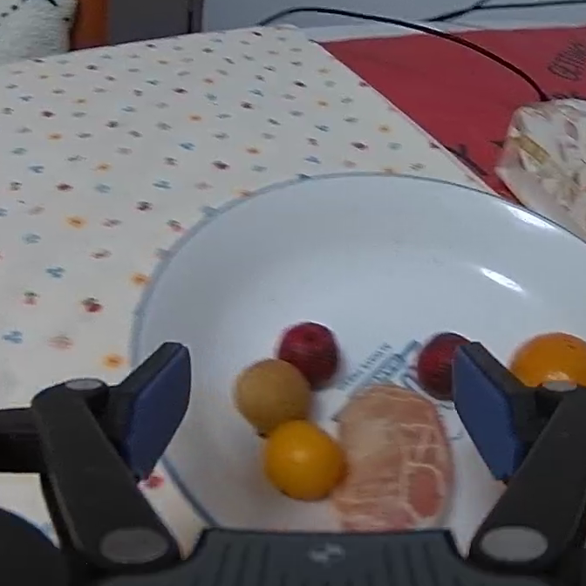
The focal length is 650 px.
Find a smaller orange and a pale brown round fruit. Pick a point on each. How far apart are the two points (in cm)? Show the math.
Smaller orange: pixel (551, 357), depth: about 21.7 cm
Pale brown round fruit: pixel (270, 388), depth: about 20.7 cm
Offset across the image: about 9.8 cm
Depth offset = 21.7 - 20.7 = 1.0 cm
Distance = sqrt(offset across the image^2 + depth offset^2) = sqrt(9.8^2 + 1.0^2) = 9.9 cm
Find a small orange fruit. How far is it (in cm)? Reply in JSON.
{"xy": [304, 463], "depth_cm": 18.8}
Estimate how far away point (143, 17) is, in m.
1.722
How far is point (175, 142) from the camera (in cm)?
37.4
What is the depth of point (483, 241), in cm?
29.1
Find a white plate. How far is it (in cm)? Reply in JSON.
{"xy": [391, 262], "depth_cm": 28.8}
